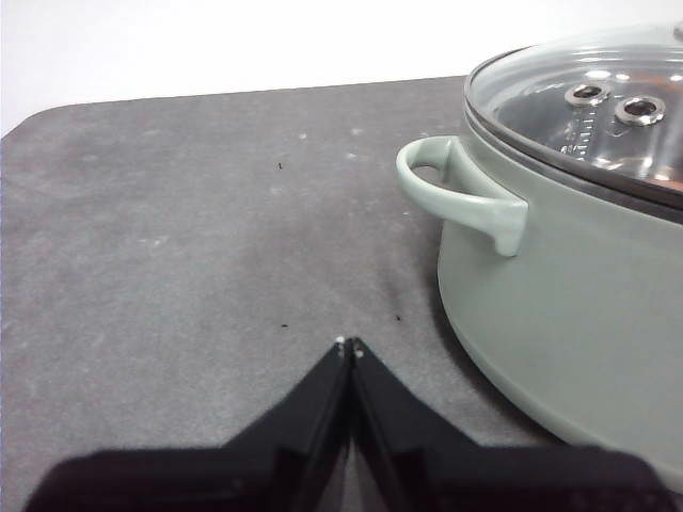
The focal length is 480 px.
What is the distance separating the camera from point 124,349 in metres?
0.29

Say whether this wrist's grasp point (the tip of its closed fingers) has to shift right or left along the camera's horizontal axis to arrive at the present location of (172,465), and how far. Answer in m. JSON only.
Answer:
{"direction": "left", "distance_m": 0.020}

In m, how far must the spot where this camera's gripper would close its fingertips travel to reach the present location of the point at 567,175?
0.10

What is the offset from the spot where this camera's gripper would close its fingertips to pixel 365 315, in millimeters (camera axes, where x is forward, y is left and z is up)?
(181, -10, -11)

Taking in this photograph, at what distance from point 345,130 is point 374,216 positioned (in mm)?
200

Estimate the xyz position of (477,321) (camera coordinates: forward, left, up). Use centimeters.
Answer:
(23.3, -6.2, -3.1)

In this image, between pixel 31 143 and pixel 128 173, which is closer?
pixel 128 173

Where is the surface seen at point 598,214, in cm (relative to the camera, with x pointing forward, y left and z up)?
(16.1, -8.2, 1.4)

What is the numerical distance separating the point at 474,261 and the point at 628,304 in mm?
70

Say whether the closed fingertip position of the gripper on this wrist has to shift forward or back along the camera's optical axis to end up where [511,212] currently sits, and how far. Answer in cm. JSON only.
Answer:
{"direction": "forward", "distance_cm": 5.2}

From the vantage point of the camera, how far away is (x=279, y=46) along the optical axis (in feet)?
2.27

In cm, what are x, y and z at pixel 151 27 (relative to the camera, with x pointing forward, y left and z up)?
(65.1, 26.5, 30.7)

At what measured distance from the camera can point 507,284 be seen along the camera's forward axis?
0.21 metres

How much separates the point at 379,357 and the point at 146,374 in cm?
13.3

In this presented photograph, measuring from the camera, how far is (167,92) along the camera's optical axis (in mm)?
699

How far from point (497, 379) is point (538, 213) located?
0.308 feet

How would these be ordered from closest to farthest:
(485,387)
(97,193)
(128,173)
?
(485,387), (97,193), (128,173)

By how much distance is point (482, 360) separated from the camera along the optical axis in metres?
0.24

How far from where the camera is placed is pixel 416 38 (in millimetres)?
720

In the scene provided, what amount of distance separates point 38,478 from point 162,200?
271 millimetres

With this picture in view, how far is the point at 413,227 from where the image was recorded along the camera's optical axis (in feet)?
1.30

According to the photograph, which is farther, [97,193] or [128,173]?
[128,173]

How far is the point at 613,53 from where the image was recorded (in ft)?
0.98

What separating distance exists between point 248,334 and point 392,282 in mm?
105

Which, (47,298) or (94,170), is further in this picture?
(94,170)

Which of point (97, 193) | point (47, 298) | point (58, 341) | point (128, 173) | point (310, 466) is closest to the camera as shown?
point (310, 466)

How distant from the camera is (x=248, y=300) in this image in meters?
0.33
